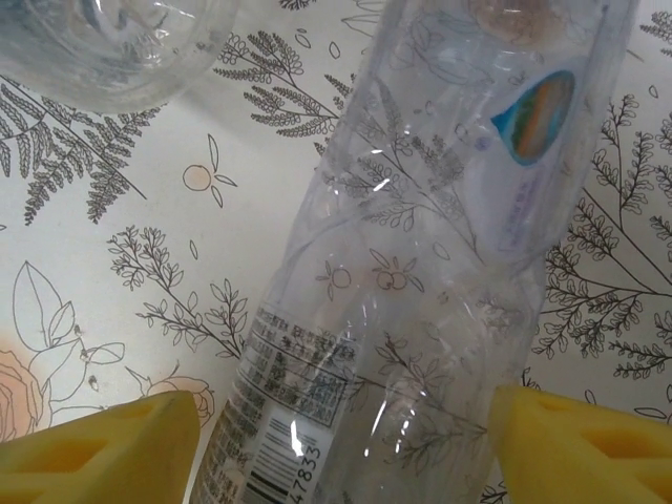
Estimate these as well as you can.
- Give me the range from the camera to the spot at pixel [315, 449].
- It's 10.7cm away.
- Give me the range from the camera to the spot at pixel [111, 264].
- It's 11.8cm away.
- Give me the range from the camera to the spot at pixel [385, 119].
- It's 12.5cm away.
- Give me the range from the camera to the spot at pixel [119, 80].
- It's 12.4cm away.
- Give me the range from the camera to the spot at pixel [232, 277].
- It's 11.8cm away.
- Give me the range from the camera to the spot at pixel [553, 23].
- It's 13.1cm away.
